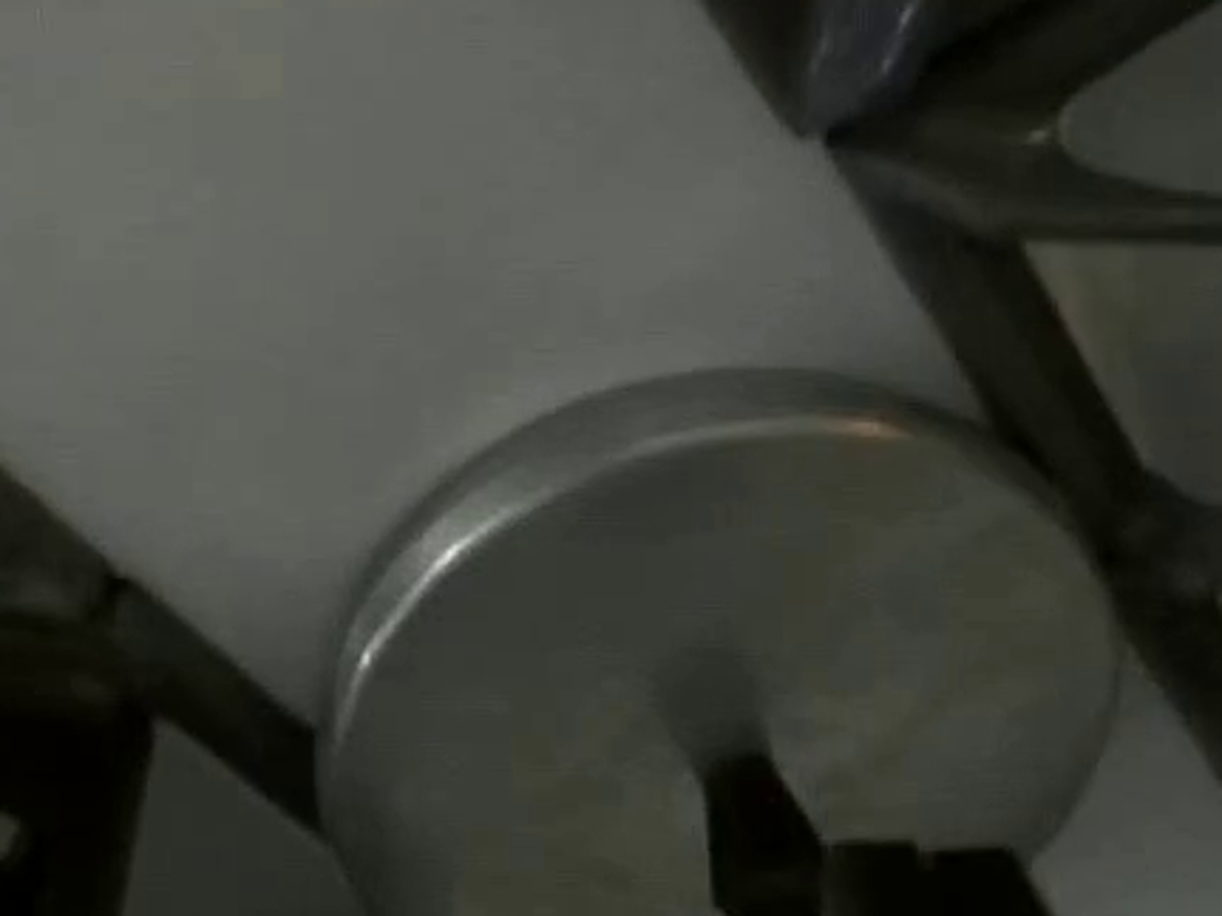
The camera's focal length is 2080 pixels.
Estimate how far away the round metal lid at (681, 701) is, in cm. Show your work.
Real size ≈ 14.8 cm
Edge pixels: (374, 909), (1022, 471)
Size in pixels = √((1022 − 374)² + (909 − 471)²) = 782 px
Depth = focal length × real size ÷ size in pixels = 2080 × 14.8 ÷ 782 = 39.4 cm
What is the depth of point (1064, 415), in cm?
37.1
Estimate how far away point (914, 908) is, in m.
0.155
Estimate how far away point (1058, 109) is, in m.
0.329
